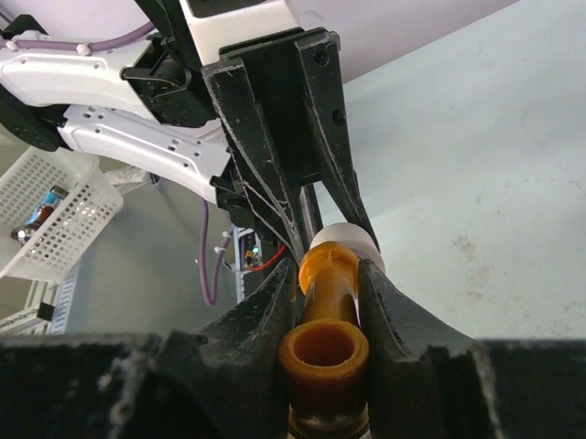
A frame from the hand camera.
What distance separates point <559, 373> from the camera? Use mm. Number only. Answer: 30
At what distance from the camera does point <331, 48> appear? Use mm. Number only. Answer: 204
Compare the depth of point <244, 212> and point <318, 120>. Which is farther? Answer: point <244, 212>
